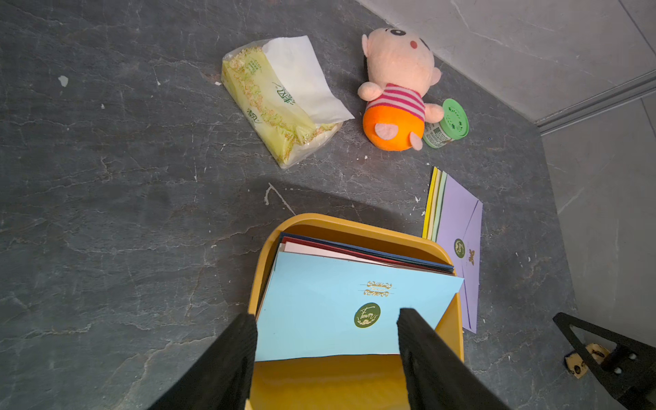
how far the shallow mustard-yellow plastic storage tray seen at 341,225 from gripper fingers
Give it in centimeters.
13 centimeters
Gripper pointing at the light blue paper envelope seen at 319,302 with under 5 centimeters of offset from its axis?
no
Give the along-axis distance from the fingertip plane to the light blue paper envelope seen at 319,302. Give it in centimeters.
9 centimeters
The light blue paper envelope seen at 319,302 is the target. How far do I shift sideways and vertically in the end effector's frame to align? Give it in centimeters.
left 1 centimeter, down 9 centimeters
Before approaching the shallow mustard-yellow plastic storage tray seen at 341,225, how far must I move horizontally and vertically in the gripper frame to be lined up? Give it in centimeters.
right 1 centimeter and down 4 centimeters
